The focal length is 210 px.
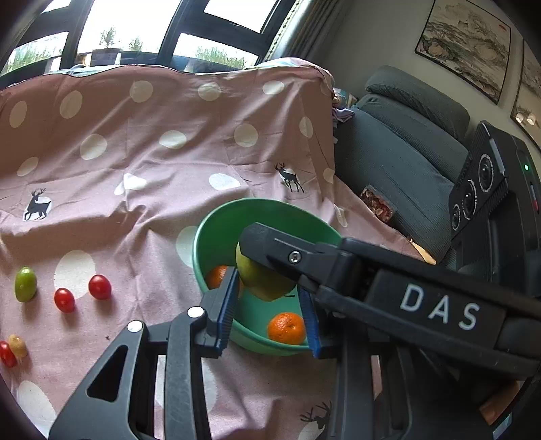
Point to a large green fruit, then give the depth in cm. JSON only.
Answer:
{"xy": [260, 281], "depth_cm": 10.5}

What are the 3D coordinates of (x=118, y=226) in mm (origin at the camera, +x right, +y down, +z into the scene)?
(-203, 6, 221)

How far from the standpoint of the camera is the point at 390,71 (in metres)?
0.718

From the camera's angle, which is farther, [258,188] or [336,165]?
[336,165]

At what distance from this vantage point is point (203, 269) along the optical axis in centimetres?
20.7

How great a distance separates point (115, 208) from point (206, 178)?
213 millimetres

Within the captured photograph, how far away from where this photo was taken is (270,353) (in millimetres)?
171

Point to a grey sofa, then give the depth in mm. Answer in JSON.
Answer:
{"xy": [406, 152], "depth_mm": 644}

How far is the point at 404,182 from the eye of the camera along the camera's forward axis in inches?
23.63

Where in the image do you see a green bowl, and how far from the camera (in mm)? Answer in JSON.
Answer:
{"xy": [216, 223], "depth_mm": 240}

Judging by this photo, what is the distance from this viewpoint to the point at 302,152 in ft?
1.895

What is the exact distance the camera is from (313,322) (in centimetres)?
7.6

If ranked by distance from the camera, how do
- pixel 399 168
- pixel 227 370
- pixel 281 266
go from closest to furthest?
pixel 281 266, pixel 227 370, pixel 399 168

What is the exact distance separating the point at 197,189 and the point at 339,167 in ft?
1.687

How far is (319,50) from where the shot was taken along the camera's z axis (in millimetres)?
938

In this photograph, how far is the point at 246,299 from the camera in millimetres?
243

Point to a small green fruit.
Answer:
(25, 283)

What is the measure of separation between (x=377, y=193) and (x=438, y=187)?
0.267 meters

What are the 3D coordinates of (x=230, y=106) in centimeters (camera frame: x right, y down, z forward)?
(-11.5, -32.7, 51.7)

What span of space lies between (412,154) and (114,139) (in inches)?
37.21

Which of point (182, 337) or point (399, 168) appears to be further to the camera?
point (399, 168)

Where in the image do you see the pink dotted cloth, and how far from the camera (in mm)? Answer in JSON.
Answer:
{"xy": [152, 169], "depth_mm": 352}
